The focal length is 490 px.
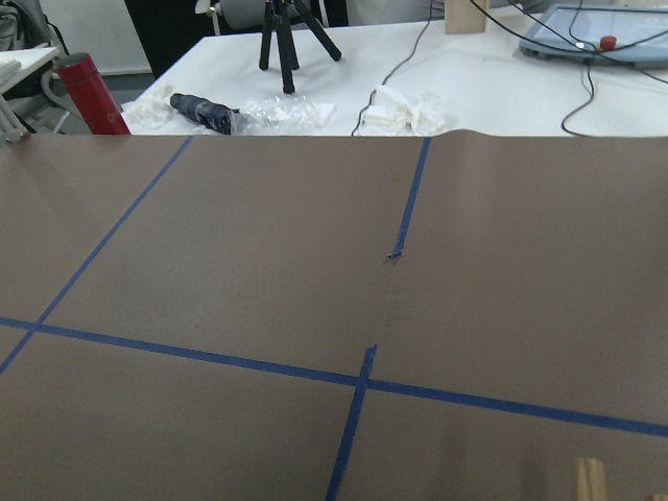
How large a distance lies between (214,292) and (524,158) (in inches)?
16.72

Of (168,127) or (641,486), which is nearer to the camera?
(641,486)

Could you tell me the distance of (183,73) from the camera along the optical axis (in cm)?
127.6

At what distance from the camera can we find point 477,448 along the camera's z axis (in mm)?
388

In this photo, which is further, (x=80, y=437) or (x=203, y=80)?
(x=203, y=80)

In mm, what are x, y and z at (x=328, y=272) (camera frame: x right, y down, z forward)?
(-7, 22, 549)

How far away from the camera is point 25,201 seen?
2.549 feet

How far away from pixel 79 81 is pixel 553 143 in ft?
2.569

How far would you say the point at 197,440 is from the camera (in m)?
0.436

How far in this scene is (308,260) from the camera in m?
0.569

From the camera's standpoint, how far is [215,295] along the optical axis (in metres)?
0.556

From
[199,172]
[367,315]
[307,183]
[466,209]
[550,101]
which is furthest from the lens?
[550,101]

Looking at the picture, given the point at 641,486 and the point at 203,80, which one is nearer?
the point at 641,486

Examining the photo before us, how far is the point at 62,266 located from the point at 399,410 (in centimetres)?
48.8

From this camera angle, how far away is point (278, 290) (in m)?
0.544

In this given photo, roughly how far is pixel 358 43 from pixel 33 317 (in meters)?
0.973

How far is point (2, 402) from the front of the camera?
50.5 cm

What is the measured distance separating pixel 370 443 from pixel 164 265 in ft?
1.136

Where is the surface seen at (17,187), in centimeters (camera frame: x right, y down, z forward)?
(-53.4, -11.1, 81.4)

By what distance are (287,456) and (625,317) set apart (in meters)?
0.328

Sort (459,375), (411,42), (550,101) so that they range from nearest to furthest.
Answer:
(459,375) → (550,101) → (411,42)

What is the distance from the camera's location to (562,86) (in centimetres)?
92.1

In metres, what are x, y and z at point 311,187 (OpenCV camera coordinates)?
(-0.032, -0.091, 0.667)
